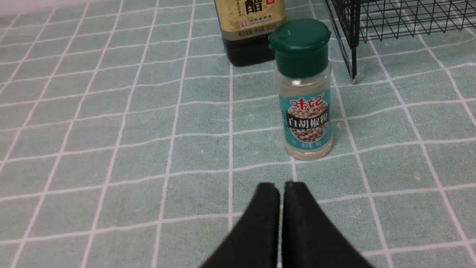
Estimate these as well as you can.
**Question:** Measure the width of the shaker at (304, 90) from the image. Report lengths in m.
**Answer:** 0.034 meters

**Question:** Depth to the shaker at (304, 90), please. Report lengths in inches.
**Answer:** 10.2 inches

